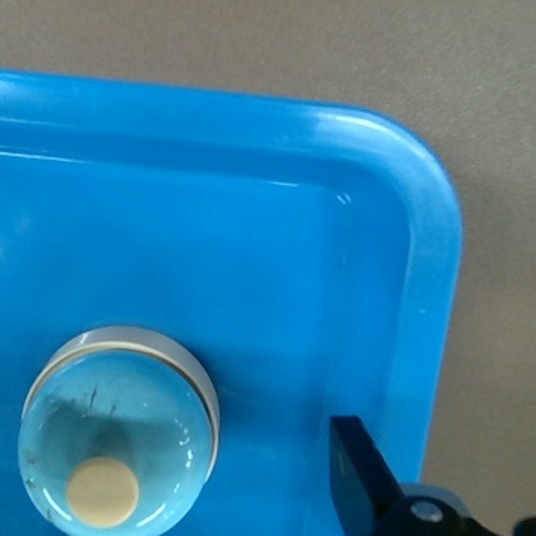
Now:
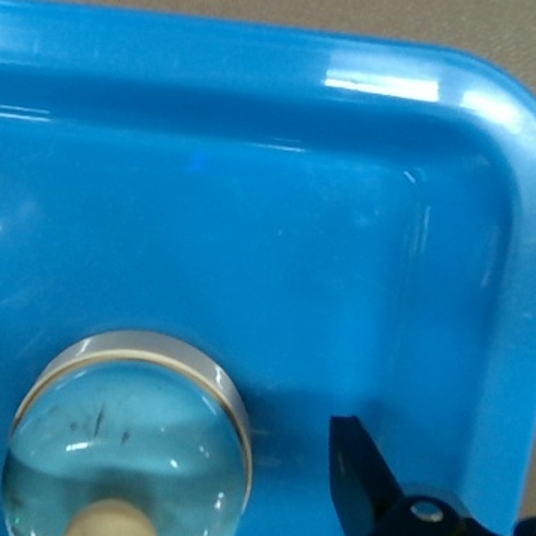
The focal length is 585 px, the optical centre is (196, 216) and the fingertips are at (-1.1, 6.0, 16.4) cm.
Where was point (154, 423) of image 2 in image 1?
[137, 398]
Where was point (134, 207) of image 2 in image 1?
[119, 226]
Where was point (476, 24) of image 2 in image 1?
[394, 76]
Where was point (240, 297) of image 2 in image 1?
[206, 297]
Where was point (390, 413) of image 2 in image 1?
[329, 387]
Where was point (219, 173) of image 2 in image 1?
[189, 199]
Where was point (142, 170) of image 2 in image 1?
[124, 197]
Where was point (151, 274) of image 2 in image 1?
[134, 280]
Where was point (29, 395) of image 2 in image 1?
[39, 377]
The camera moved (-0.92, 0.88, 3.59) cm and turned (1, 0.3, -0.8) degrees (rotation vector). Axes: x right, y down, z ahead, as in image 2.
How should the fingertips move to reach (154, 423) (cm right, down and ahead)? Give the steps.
Same point in image 1: (137, 398)
Lens distortion: small
With the camera's turn undone = (137, 398) rotated by (-1, -0.3, 0.8) degrees = (131, 408)
Shift in x = 131 - 154 = -23 px
Pixels from centre = 131 - 196 = -65 px
Depth = (focal length · move right - pixels from centre · move ahead) / shift = (585 · (-0.92) - (-65) · 3.59) / (-23) = (-538.2 - (-233.35)) / (-23) = -304.85 / (-23) = 13.3 cm
Right of the camera = (x - centre x) · depth / focal length = (154 - 196) · 13.3 / 585 = -1.0 cm
Down from the camera = (y - centre y) · depth / focal length = (423 - 216) · 13.3 / 585 = 4.7 cm
From the fingertips = (right, down, depth) - fingertips = (-1.0, 4.7, 13.3) - (-1.1, 6.0, 16.4) = (0.1, -1.3, -3.1) cm
Between the fingers? maybe
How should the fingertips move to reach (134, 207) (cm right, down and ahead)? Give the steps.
Same point in image 1: (119, 226)
Lens distortion: small
With the camera's turn undone = (119, 226) rotated by (-1, -0.3, 0.8) degrees = (116, 235)
Shift in y = 235 - 207 = 28 px
Pixels from centre = 235 - 216 = 19 px
Depth = (focal length · move down - pixels from centre · move ahead) / shift = (585 · 0.88 - 19 · 3.59) / 28 = (514.8 - 68.21) / 28 = 446.59 / 28 = 15.9 cm
Right of the camera = (x - centre x) · depth / focal length = (134 - 196) · 15.9 / 585 = -1.7 cm
Down from the camera = (y - centre y) · depth / focal length = (207 - 216) · 15.9 / 585 = -0.2 cm
From the fingertips = (right, down, depth) - fingertips = (-1.7, -0.2, 15.9) - (-1.1, 6.0, 16.4) = (-0.6, -6.2, -0.5) cm
Between the fingers? no
